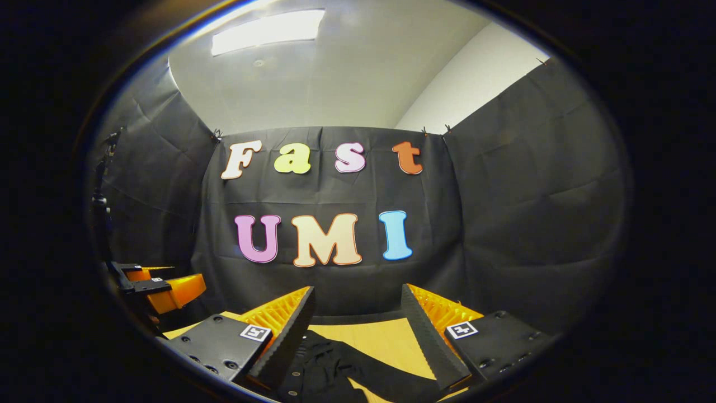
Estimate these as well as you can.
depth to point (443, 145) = 49in
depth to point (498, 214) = 32in
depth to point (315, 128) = 45in
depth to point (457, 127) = 44in
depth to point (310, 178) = 41in
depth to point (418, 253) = 38in
